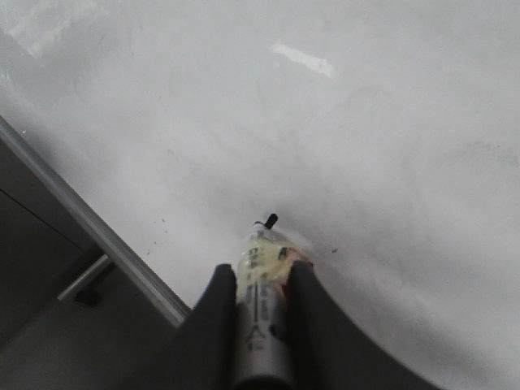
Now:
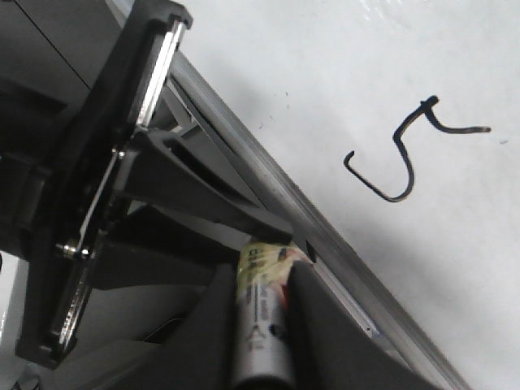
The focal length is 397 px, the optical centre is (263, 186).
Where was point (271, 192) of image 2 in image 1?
[167, 317]
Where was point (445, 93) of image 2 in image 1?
[280, 210]
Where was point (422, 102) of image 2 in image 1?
[266, 220]
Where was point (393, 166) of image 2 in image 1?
hidden
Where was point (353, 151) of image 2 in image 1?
hidden
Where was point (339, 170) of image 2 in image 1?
hidden
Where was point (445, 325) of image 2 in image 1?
out of view
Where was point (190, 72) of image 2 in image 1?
[83, 207]
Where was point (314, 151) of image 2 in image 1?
[195, 272]
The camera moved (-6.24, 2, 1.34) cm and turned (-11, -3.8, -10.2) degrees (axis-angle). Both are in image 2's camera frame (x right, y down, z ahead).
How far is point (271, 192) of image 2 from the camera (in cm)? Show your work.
Same point in image 1: (167, 317)
Lens distortion: small
Corrected for the turn = (167, 317) rotated by (11, 3.8, 10.2) degrees = (184, 220)
Parallax in x = 184 - 271 = -87 px
Pixels from centre = 184 - 263 = -79 px
Depth = (focal length * move right - pixels from centre * move ahead) / parallax = (397 * (-6.24) - (-79) * 1.34) / (-87) = (-2477.28 - (-105.86)) / (-87) = -2371.42 / (-87) = 27.3 cm
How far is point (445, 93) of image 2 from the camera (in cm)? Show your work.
Same point in image 1: (280, 210)
Lens distortion: small
Corrected for the turn = (280, 210) rotated by (11, 3.8, 10.2) degrees = (309, 139)
Parallax in x = 309 - 445 = -136 px
Pixels from centre = 309 - 263 = 46 px
Depth = (focal length * move right - pixels from centre * move ahead) / parallax = (397 * (-6.24) - 46 * 1.34) / (-136) = (-2477.28 - 61.64) / (-136) = -2538.92 / (-136) = 18.7 cm
